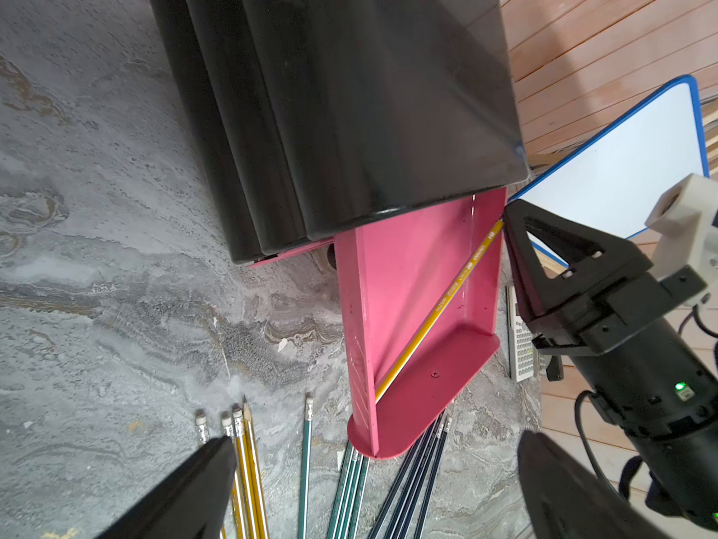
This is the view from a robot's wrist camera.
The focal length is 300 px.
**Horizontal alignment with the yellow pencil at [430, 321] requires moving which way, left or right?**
right

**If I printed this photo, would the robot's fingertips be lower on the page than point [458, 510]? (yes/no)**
No

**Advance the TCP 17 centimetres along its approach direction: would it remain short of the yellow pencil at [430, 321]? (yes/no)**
No

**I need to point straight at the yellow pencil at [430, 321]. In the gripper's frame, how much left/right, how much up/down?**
Right: 4.1 centimetres and down: 4.5 centimetres

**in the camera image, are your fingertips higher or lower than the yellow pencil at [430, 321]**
Lower

